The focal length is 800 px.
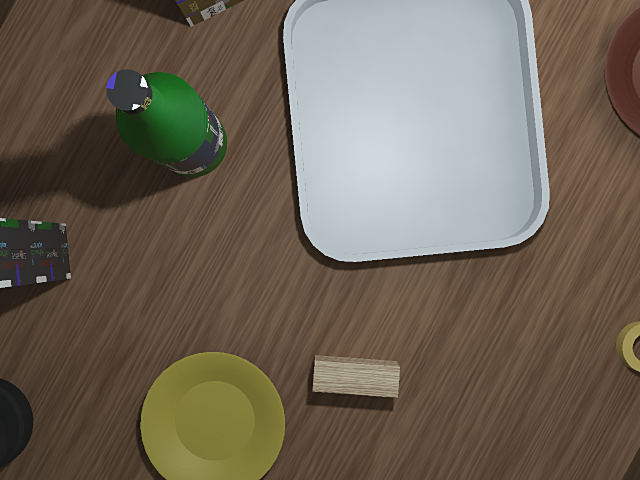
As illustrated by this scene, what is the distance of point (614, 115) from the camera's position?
88.1 centimetres

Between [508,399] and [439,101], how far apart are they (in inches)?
13.25

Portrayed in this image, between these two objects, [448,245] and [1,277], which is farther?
[448,245]

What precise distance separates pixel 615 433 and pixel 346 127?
44.8 centimetres

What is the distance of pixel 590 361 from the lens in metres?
0.880

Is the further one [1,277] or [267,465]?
[267,465]

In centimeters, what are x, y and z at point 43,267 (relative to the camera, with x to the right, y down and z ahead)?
(-27.5, 2.7, 79.6)

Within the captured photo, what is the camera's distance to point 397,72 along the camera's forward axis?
2.883 ft

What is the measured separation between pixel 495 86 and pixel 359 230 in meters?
0.218

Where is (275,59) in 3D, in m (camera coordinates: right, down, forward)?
(-0.049, -0.199, 0.882)

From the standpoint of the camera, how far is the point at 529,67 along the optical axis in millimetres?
847

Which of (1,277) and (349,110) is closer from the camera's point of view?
(1,277)

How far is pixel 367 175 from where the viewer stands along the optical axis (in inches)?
34.56

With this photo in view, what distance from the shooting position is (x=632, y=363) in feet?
2.824

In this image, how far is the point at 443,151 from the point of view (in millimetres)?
878

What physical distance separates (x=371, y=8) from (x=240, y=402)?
45.6 cm

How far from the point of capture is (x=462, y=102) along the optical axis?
878 millimetres
